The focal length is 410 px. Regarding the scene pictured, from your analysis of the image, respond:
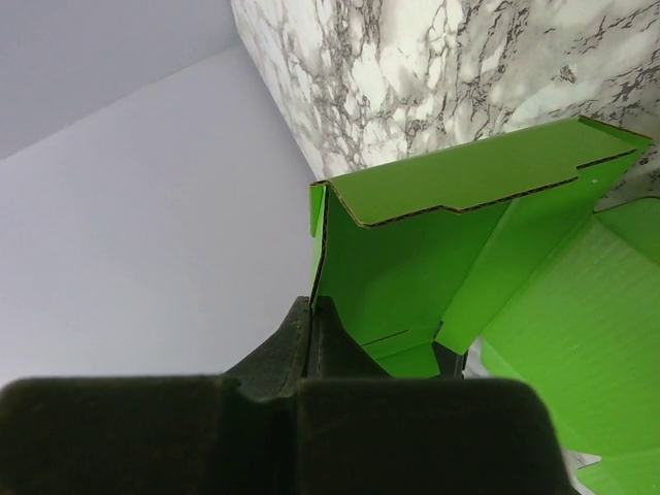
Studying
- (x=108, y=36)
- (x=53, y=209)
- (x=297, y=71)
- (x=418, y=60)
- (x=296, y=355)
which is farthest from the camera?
(x=53, y=209)

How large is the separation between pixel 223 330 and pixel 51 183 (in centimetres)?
41.6

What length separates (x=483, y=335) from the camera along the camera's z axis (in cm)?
23.0

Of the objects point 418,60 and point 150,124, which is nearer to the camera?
point 418,60

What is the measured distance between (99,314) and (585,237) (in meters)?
0.785

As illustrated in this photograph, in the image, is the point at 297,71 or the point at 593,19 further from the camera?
the point at 297,71

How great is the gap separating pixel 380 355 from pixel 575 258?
114mm

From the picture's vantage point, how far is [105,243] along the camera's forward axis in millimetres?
738

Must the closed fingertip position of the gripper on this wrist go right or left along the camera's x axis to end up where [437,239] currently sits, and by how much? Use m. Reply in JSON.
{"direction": "right", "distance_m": 0.044}

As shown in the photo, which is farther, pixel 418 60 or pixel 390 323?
pixel 418 60

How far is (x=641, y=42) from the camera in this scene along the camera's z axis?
0.362 ft

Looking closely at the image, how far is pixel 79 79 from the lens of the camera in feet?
2.149

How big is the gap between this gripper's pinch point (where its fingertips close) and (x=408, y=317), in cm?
6.8

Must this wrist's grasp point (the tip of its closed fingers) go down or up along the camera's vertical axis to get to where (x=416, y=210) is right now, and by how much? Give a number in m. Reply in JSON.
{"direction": "up", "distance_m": 0.030}

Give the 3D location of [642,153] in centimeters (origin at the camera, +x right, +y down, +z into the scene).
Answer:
(9.3, -2.9, 12.0)

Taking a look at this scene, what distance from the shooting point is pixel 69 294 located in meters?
0.726

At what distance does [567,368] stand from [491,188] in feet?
0.373

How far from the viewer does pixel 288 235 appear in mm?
771

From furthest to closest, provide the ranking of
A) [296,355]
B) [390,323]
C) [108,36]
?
1. [108,36]
2. [390,323]
3. [296,355]

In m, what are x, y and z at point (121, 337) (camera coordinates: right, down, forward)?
(-0.384, 0.160, 0.730)

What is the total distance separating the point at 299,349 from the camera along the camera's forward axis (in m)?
0.094

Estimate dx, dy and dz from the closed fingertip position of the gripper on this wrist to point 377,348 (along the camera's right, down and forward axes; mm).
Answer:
(30, 33, 70)

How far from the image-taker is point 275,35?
19.30 inches

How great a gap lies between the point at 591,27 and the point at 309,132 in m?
0.498

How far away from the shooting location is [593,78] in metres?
0.129

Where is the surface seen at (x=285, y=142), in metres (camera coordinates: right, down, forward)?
(-0.092, -0.206, 0.783)

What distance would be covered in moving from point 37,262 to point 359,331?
29.99 inches
